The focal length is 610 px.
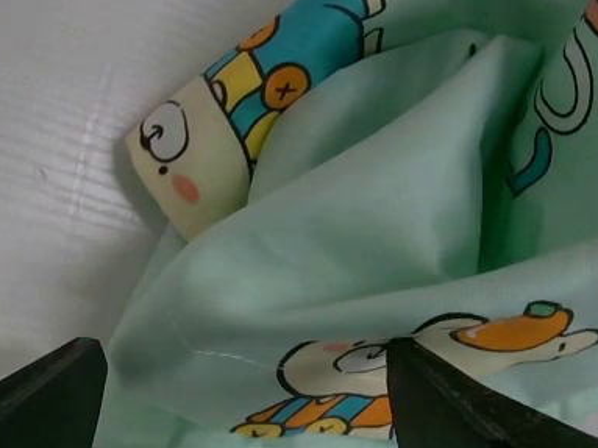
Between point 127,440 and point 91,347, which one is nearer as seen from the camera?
point 91,347

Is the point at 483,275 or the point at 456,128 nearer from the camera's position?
the point at 483,275

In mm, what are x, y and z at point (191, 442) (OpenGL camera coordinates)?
(-35, -71, -191)

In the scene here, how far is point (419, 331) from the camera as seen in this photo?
130mm

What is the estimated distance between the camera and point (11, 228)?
172 mm

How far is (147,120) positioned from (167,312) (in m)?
0.066

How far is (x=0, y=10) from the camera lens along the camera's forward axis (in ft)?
0.574

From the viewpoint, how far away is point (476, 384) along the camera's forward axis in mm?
108

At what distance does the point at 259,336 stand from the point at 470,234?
56 mm

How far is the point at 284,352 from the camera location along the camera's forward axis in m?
0.136

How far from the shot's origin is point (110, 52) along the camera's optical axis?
190 mm

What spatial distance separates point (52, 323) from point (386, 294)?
105 millimetres

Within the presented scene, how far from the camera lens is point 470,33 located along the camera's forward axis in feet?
0.577

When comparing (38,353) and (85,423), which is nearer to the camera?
(85,423)

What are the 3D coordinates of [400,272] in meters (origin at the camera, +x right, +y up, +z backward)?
(0.022, -0.011, -0.135)

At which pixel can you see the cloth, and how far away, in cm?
(417, 213), 13.7 cm

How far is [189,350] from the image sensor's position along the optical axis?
5.36 inches

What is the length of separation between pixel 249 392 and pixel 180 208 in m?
0.058
